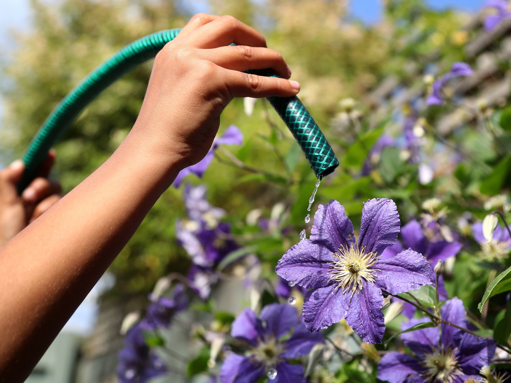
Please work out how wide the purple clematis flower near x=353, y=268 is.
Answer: 8.0 cm
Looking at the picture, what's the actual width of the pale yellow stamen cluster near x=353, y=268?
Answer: 2.8 cm
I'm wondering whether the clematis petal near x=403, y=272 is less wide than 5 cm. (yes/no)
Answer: yes
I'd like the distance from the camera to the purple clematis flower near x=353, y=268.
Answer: 31.6 cm
